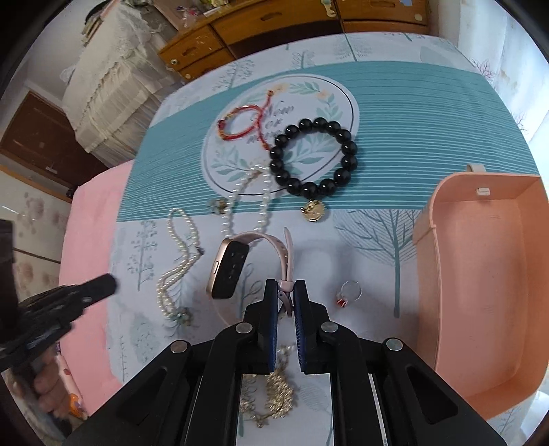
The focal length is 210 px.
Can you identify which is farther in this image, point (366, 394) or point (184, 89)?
point (184, 89)

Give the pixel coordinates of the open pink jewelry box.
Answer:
[487,274]

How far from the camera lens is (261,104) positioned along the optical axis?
0.24 metres

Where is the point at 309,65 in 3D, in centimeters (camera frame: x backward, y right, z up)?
(-23.4, 3.8, 25.3)

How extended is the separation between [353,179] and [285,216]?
0.228 feet

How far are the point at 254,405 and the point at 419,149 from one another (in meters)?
0.29

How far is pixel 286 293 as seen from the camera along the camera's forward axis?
0.12 m

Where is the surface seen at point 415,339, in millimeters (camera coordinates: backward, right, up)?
(-122, 101, -79)

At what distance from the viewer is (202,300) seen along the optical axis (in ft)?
0.65

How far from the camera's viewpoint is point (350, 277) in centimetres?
15.4

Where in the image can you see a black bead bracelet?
[314, 158]

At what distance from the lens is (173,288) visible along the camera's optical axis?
218 mm

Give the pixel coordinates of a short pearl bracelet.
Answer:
[245, 202]

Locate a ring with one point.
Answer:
(349, 293)

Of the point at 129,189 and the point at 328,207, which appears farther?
the point at 129,189

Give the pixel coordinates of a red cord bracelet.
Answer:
(243, 125)

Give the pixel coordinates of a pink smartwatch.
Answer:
[237, 268]

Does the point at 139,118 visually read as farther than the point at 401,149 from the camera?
Yes

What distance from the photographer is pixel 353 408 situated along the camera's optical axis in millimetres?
40

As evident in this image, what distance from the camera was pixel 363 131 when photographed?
0.588 ft

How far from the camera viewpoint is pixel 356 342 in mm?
66

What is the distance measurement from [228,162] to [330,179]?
0.427 ft

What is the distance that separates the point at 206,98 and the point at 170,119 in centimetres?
9.5
